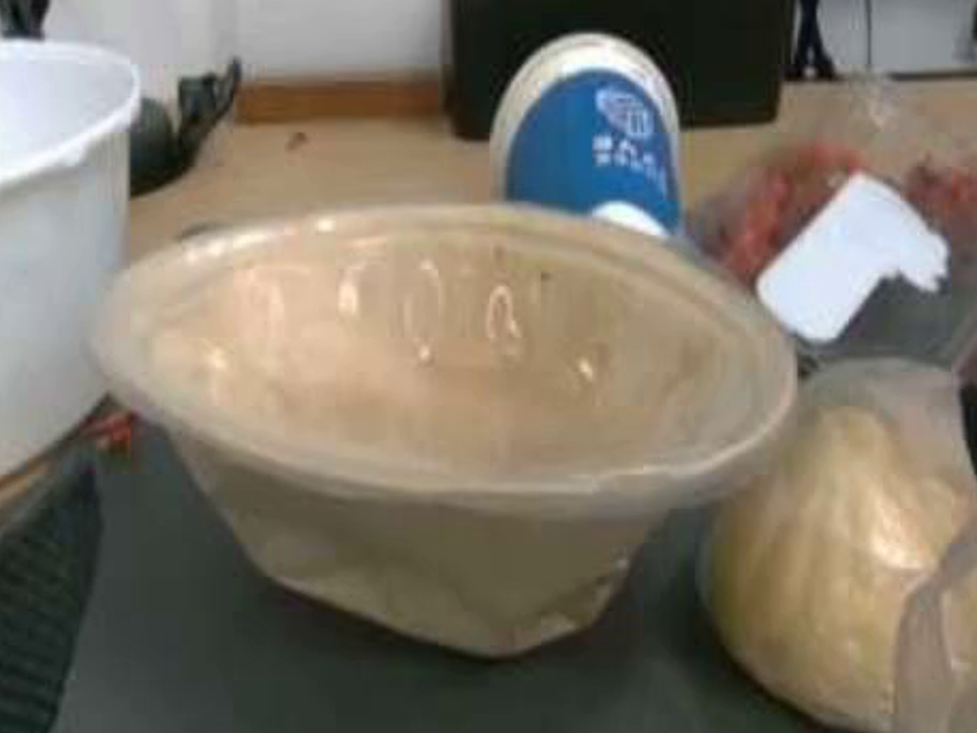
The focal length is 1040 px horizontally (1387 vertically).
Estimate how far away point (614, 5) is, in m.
0.672
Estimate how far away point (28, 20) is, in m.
0.630
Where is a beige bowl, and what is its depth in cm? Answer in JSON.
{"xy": [439, 398], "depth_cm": 34.6}
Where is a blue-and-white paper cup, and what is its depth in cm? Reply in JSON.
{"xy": [591, 129], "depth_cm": 42.2}
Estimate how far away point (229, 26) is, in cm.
77.9
